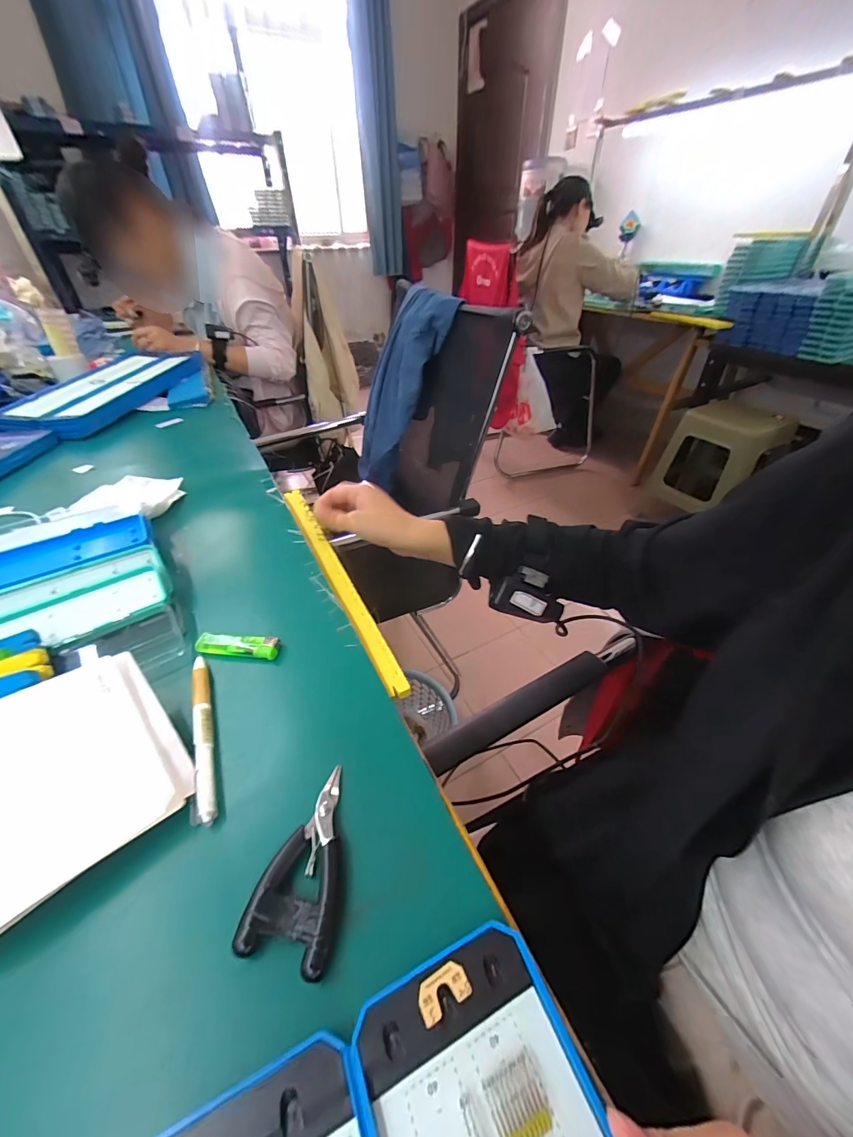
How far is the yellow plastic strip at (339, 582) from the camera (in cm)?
43.6
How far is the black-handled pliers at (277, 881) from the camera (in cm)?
23.4
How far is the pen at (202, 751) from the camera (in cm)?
29.8
